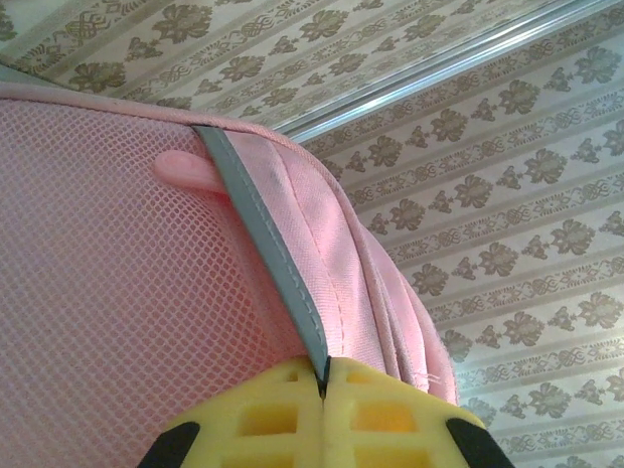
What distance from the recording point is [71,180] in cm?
11.4

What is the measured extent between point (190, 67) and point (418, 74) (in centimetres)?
45.3

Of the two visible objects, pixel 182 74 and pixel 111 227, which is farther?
pixel 182 74

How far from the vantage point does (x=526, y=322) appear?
2.448 feet

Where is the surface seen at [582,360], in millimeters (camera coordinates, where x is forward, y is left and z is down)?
(719, -504, 236)

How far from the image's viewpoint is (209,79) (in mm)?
587

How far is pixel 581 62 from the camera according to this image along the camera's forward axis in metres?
0.706

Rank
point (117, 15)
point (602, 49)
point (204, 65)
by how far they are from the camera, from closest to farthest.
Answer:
point (117, 15), point (204, 65), point (602, 49)

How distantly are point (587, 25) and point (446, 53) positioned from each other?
0.248 metres

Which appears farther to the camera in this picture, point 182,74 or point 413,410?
point 182,74

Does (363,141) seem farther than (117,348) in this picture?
Yes

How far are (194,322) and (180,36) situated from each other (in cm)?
46.8

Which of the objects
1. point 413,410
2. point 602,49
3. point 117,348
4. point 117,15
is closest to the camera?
point 413,410

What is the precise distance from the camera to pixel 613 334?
702mm

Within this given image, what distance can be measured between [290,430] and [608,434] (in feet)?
2.967

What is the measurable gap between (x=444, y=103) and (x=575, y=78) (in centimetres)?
23.2

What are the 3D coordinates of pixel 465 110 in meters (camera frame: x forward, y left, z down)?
(0.771, -0.305, -0.246)

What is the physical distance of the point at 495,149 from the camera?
2.479 feet

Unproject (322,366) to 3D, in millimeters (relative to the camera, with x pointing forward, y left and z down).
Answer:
(82, -2, 28)

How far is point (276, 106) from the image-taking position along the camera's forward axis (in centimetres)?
75.4

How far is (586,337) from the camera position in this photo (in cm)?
71.5

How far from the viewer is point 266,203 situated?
0.109 m
